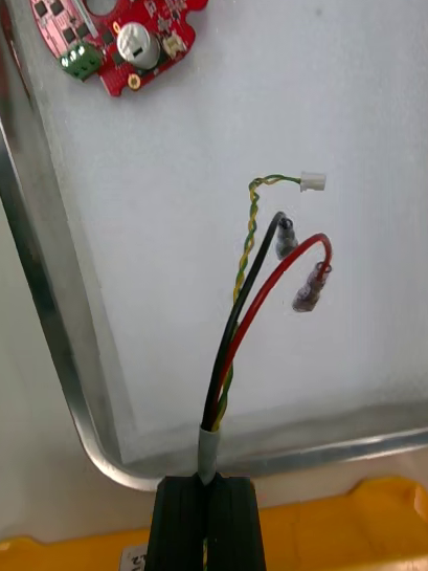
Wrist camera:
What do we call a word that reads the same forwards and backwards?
A word that reads the same forwards and backwards is called a palindrome.
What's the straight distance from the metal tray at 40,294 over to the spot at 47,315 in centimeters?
1.1 centimeters
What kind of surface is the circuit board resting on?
A shiny metal tray
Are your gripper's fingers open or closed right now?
My gripper's fingers are closed, or nearly so, around the cable.
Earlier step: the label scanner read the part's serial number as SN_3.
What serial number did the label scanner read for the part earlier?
The label scanner read the serial number as SN_3.
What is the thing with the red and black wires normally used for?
Carrying electrical power and signals
